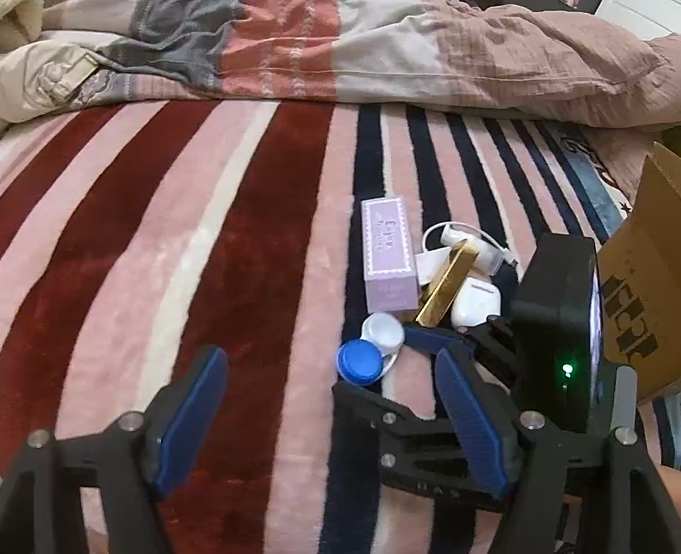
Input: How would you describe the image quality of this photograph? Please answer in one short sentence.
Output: The image is slightly soft and grainy, but the main objects remain recognisable.
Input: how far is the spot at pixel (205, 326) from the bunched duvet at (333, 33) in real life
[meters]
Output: Around 0.414 m, point to point.
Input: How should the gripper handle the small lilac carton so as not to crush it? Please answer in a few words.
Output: Grip its sides gently.
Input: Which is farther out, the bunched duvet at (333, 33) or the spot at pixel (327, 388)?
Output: The bunched duvet at (333, 33) is deeper.
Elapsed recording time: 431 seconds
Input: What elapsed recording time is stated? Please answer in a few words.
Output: 431 seconds
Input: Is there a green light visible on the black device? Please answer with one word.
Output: Yes
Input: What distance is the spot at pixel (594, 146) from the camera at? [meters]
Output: 0.526 m or so.
